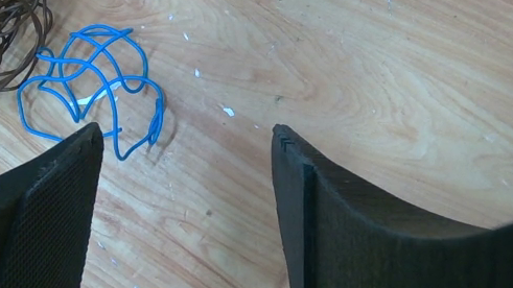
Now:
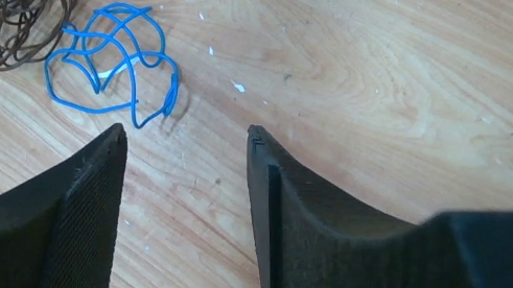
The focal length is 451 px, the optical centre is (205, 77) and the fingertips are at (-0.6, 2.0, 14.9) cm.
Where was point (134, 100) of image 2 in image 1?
[116, 128]
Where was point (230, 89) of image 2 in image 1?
[218, 113]
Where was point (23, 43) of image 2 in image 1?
out of view
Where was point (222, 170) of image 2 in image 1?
[212, 201]
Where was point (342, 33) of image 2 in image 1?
[334, 51]
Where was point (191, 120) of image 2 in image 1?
[178, 148]
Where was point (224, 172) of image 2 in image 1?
[215, 203]
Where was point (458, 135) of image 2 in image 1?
[460, 155]
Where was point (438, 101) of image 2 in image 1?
[438, 120]
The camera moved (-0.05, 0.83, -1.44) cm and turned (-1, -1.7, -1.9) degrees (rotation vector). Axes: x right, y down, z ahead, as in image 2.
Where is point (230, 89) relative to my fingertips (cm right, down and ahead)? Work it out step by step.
In image 1: (218, 113)
Lens distortion: small
Corrected for the turn = (218, 113) rotated by (1, 1.7, 1.9) degrees = (230, 106)
Disparity in y = 106 − 89 = 17 px
Pixels from centre = 106 − 77 = 29 px
Depth = (focal length × move down − pixels from centre × move ahead) ÷ disparity = (451 × 0.83 − 29 × (-1.44)) ÷ 17 = (374.33 − (-41.76)) ÷ 17 = 416.09 ÷ 17 = 24.5 cm
Right of the camera = (x − centre x) × depth ÷ focal length = (230 − 205) × 24.5 ÷ 451 = 1.4 cm
Down from the camera = (y − centre y) × depth ÷ focal length = (89 − 77) × 24.5 ÷ 451 = 0.7 cm
Offset = (right, down, depth) − fingertips = (1.4, 0.7, 24.5) − (-0.6, 2.0, 14.9) = (2.0, -1.3, 9.6) cm
Between the fingers? no
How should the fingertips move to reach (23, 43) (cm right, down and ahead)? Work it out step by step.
In image 1: out of view, so can't triangulate
Depth by eye ≈ 27.4 cm
Right of the camera = (x − centre x) × depth ÷ focal length = (23 − 205) × 27.4 ÷ 451 = -11.1 cm
Down from the camera = (y − centre y) × depth ÷ focal length = (43 − 77) × 27.4 ÷ 451 = -2.1 cm
Offset = (right, down, depth) − fingertips = (-11.1, -2.1, 27.4) − (-0.6, 2.0, 14.9) = (-10.5, -4.1, 12.5) cm
Between the fingers? no
